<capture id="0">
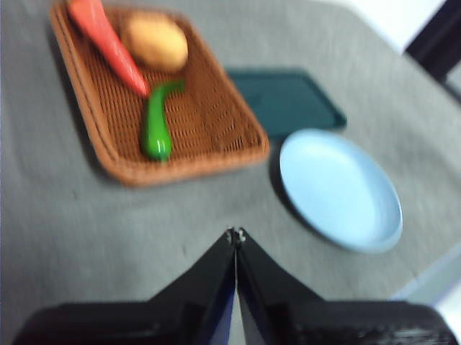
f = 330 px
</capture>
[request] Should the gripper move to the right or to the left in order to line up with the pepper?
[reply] left
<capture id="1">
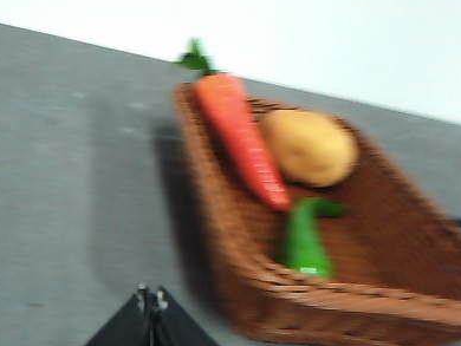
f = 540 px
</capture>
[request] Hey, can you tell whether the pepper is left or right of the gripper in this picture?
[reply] right
